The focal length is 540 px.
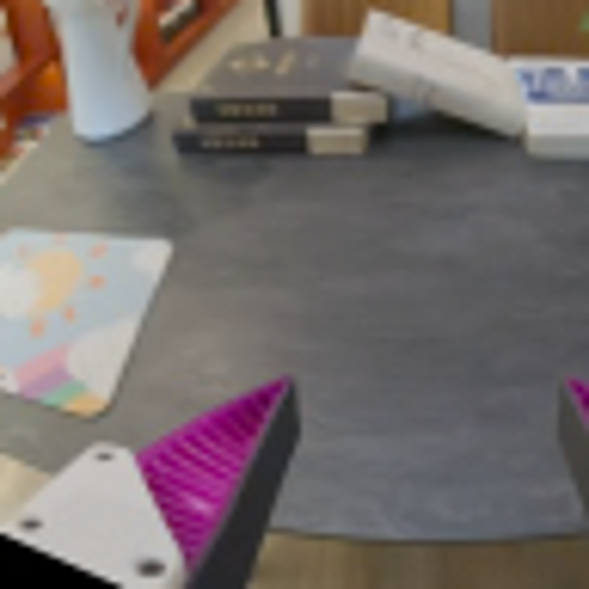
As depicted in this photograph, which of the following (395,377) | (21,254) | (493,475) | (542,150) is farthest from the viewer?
(21,254)

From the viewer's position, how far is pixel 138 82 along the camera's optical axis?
2.319 ft

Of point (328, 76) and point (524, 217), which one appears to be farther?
point (328, 76)

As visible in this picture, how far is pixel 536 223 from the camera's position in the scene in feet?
1.54

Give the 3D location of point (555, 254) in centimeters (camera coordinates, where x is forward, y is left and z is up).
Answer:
(43.9, -23.1, 3.0)

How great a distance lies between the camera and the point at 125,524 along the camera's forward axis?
9.2 cm

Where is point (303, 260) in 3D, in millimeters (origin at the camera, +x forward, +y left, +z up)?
(493, -8, 30)

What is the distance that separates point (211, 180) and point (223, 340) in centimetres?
22.8

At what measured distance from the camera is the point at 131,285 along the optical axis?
506 mm

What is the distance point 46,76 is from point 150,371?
74.98 inches

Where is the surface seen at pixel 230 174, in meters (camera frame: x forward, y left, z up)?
(0.603, 0.076, 0.133)

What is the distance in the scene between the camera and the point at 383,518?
0.32m

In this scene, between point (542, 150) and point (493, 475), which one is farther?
point (542, 150)

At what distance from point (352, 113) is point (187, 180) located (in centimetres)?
20.7

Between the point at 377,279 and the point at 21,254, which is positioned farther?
the point at 21,254

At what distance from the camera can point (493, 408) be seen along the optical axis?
358 mm

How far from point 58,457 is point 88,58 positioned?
0.51 metres

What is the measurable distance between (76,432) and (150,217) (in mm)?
261

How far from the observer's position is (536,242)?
0.45m

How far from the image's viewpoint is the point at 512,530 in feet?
0.97

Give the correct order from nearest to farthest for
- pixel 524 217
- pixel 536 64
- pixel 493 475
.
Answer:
pixel 493 475, pixel 524 217, pixel 536 64

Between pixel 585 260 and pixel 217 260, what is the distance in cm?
34.0

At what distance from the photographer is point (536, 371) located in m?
0.37
